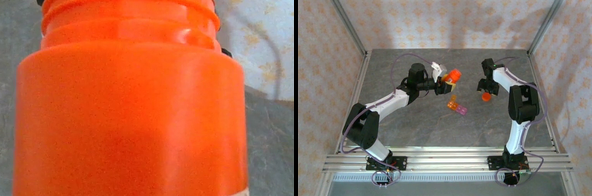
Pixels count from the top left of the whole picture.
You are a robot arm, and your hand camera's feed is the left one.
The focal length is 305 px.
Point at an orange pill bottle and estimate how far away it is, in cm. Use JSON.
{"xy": [126, 152], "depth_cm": 4.9}
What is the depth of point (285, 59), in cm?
63.1
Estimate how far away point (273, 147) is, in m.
0.510
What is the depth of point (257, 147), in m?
0.500
